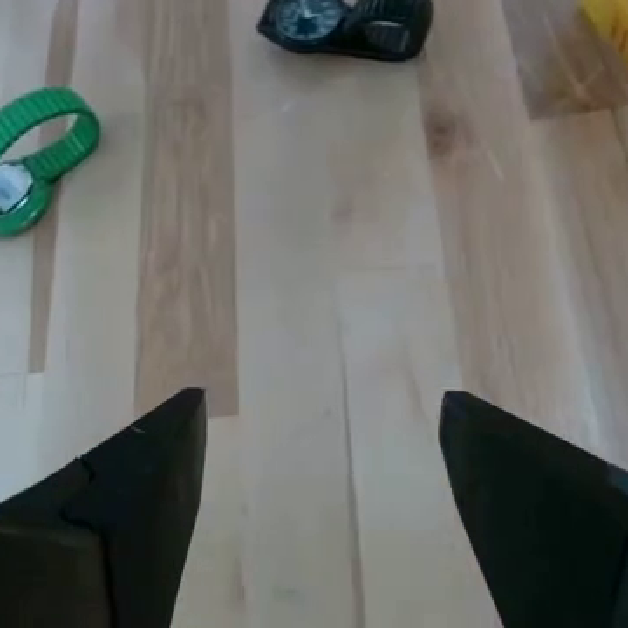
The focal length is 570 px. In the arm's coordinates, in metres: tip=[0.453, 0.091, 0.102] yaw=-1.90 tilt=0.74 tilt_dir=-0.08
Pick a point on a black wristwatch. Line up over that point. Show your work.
Black wristwatch: at (377, 28)
Where the gripper would land: (363, 468)
Error right in the image ≈ 0.019 m
Error up in the image ≈ 0.187 m
Image right, in the arm's axes = (cos(yaw), sin(yaw)) = (cos(-1.90), sin(-1.90)) = (-0.323, -0.946)
Image up, in the arm's axes = (-sin(yaw), cos(yaw)) = (0.946, -0.323)
Move = error right * image right + error up * image up = 0.019 * (-0.323, -0.946) + 0.187 * (0.946, -0.323) = (0.171, -0.078) m
Target = tip + move = (0.453, 0.091) + (0.171, -0.078) = (0.624, 0.013) m
Distance to move = sqrt(0.171^2 + (-0.078)^2) = 0.188 m
Already lined up (within 0.02 m)? 0.188 >= 0.02, so no
